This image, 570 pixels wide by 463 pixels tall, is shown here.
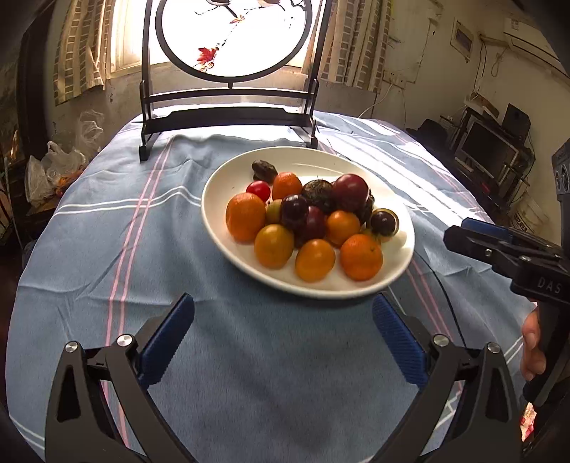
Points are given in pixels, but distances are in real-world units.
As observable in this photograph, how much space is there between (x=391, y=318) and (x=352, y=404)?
106 millimetres

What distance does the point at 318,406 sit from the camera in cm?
12.7

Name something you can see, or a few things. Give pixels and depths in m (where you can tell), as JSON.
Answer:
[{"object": "red cherry tomato", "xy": [258, 190]}, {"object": "wide white ceramic plate", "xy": [399, 256], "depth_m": 0.216}]

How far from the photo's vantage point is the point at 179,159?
32.1 cm

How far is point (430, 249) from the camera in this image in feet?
0.871

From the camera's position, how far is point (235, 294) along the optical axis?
18.6 centimetres

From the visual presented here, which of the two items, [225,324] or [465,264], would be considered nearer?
[225,324]

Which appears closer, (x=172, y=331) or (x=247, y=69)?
(x=172, y=331)

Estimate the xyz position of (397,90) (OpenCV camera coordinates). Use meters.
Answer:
(0.709, -0.887, 1.006)

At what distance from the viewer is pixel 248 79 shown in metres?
0.351

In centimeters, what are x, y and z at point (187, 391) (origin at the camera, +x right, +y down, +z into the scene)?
(-7.1, 11.8, 12.1)

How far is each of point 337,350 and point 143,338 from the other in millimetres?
151

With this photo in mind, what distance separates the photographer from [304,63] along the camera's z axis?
760mm

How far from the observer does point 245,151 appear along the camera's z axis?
1.256 ft

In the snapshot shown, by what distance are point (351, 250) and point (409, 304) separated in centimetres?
9.9

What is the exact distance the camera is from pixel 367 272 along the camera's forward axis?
19.1 cm

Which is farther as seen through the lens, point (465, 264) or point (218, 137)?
point (218, 137)

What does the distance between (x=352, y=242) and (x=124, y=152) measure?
431mm
